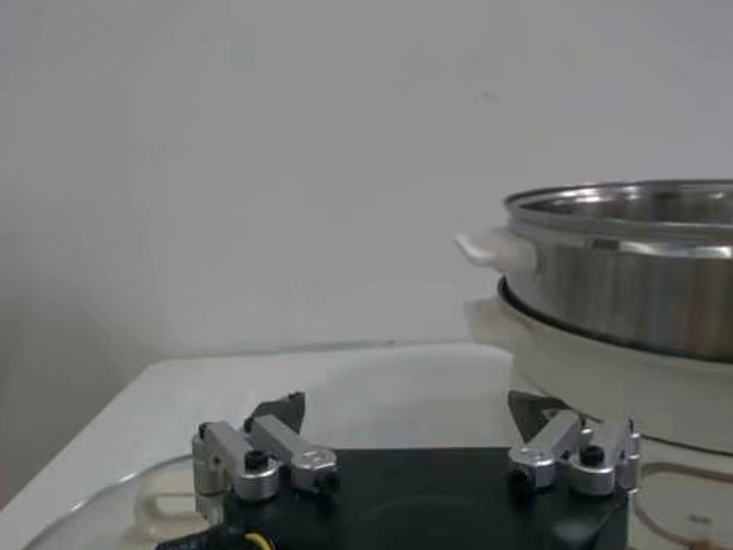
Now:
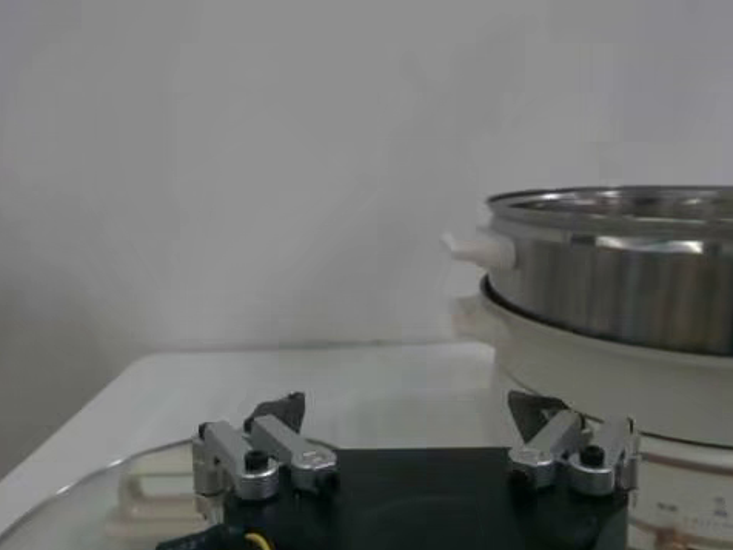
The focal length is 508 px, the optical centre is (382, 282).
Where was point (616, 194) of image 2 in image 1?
[635, 190]
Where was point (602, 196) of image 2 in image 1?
[621, 192]
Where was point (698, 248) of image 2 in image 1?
[728, 254]
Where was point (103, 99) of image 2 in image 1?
[105, 104]
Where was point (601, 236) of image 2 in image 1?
[625, 241]
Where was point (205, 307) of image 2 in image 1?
[214, 312]
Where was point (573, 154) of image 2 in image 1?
[585, 148]
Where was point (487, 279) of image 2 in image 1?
[505, 283]
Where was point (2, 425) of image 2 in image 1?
[14, 435]
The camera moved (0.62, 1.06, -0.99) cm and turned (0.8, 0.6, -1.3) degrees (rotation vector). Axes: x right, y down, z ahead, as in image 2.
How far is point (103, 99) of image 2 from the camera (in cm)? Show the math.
In image 1: (105, 104)
Lens distortion: small
Without the rotation = (105, 104) rotated by (-0.8, -0.6, 1.3) degrees = (103, 105)
Disparity in y = 105 − 99 = 6 px, too small to triangulate
Depth ≈ 60.4 cm
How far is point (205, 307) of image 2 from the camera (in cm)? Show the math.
In image 1: (214, 312)
Lens distortion: small
Without the rotation = (214, 312) rotated by (-0.8, -0.6, 1.3) degrees = (207, 315)
Disparity in y = 315 − 307 = 8 px, too small to triangulate
Depth ≈ 67.3 cm
